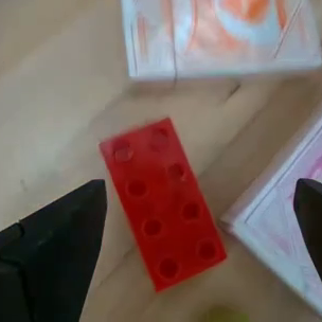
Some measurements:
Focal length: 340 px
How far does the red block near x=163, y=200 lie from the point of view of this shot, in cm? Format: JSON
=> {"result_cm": 13.8}
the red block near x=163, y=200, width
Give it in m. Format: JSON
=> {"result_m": 0.032}
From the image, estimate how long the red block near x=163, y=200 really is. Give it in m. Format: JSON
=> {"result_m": 0.063}
